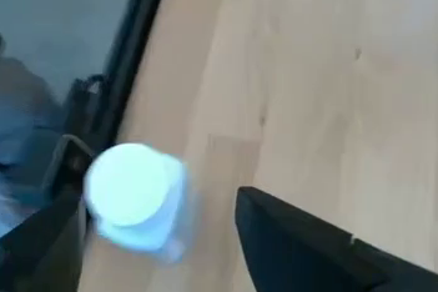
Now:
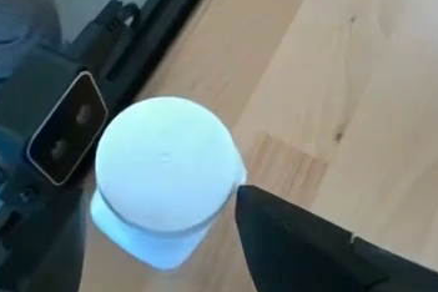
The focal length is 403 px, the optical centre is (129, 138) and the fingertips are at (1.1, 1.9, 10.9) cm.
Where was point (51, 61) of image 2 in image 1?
[45, 136]
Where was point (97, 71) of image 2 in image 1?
[80, 132]
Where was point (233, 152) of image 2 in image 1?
[175, 164]
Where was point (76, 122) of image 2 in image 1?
[74, 169]
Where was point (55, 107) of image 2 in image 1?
[57, 165]
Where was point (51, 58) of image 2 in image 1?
[45, 133]
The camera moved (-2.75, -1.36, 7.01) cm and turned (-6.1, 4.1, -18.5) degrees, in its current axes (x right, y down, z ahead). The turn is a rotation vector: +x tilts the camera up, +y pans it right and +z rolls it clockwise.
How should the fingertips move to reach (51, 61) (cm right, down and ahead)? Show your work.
Same point in image 1: (45, 136)
Lens distortion: small
Corrected for the turn = (45, 136) rotated by (6.1, -4.1, 18.5) degrees = (26, 61)
Shift in x = 26 - 51 = -25 px
Pixels from centre = 26 - 129 = -103 px
Depth = (focal length * move right - pixels from centre * move ahead) / shift = (403 * (-2.75) - (-103) * 7.01) / (-25) = (-1108.25 - (-722.03)) / (-25) = -386.22 / (-25) = 15.4 cm
Right of the camera = (x - centre x) * depth / focal length = (51 - 129) * 15.4 / 403 = -3.0 cm
Down from the camera = (y - centre y) * depth / focal length = (61 - 138) * 15.4 / 403 = -2.9 cm
Offset = (right, down, depth) - fingertips = (-3.0, -2.9, 15.4) - (1.1, 1.9, 10.9) = (-4.1, -4.8, 4.5) cm
Would the fingertips close on that exact spot? no
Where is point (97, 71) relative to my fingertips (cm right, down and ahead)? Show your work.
Same point in image 1: (80, 132)
Lens distortion: small
Corrected for the turn = (80, 132) rotated by (6.1, -4.1, 18.5) degrees = (62, 69)
Shift in x = 62 - 97 = -35 px
Pixels from centre = 62 - 129 = -67 px
Depth = (focal length * move right - pixels from centre * move ahead) / shift = (403 * (-2.75) - (-67) * 7.01) / (-35) = (-1108.25 - (-469.67)) / (-35) = -638.58 / (-35) = 18.2 cm
Right of the camera = (x - centre x) * depth / focal length = (97 - 129) * 18.2 / 403 = -1.4 cm
Down from the camera = (y - centre y) * depth / focal length = (71 - 138) * 18.2 / 403 = -3.0 cm
Offset = (right, down, depth) - fingertips = (-1.4, -3.0, 18.2) - (1.1, 1.9, 10.9) = (-2.5, -4.9, 7.3) cm
Would the fingertips close on that exact spot? no
